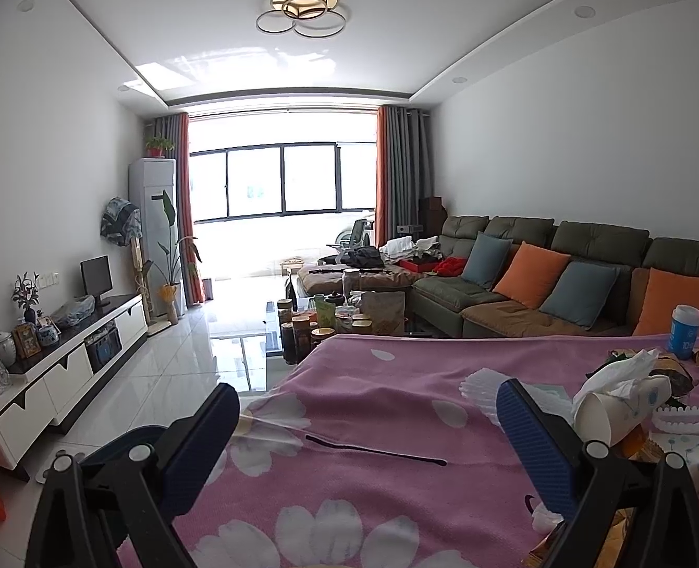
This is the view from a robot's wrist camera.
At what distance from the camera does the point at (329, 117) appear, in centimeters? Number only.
378
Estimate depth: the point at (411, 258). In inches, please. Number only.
115
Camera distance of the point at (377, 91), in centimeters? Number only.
314
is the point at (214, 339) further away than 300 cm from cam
no
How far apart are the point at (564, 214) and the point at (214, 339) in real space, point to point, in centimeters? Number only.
281
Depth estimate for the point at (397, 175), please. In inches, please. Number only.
143
